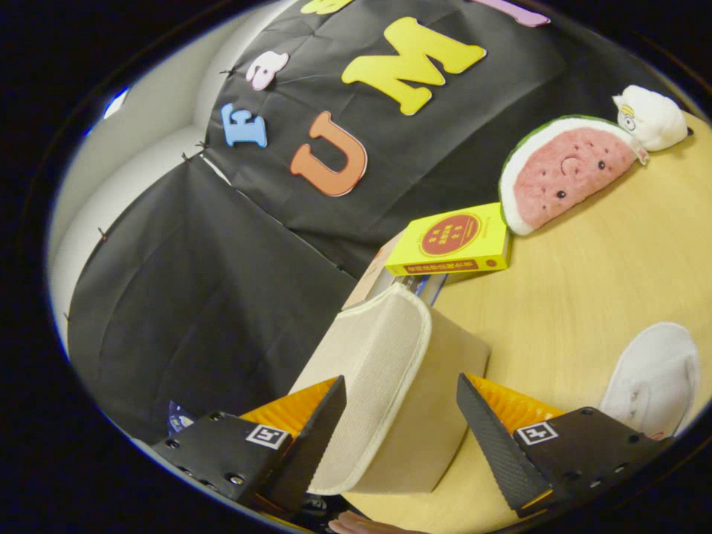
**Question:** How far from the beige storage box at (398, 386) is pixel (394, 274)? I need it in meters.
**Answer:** about 0.369 m

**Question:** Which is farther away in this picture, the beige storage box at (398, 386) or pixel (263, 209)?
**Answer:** pixel (263, 209)

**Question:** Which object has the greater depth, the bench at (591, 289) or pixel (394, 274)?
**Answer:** pixel (394, 274)

